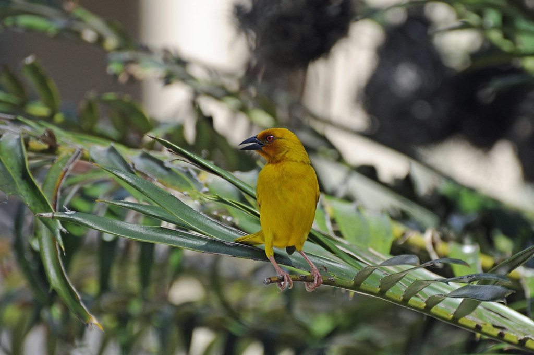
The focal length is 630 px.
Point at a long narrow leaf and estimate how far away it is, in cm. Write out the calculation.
Pixel: (176, 206)
Edges: (100, 167), (232, 239)
Apparent size = √((232 − 100)² + (239 − 167)²) = 150 px
Actual size ≈ 10.5 cm
Distance = focal length × actual size ÷ apparent size = 630 × 10.5 ÷ 150 = 44.1 cm
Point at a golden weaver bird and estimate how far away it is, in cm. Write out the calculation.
Pixel: (283, 197)
Edges: (277, 128), (291, 285)
Apparent size = √((291 − 277)² + (285 − 128)²) = 158 px
Actual size ≈ 11.2 cm
Distance = focal length × actual size ÷ apparent size = 630 × 11.2 ÷ 158 = 44.7 cm
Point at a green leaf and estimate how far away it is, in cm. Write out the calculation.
Pixel: (193, 242)
Edges: (37, 214), (351, 272)
Apparent size = √((351 − 37)² + (272 − 214)²) = 319 px
Actual size ≈ 21.9 cm
Distance = focal length × actual size ÷ apparent size = 630 × 21.9 ÷ 319 = 43.3 cm
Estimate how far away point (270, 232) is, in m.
0.436
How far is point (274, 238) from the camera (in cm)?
44.0
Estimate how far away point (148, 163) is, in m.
0.575
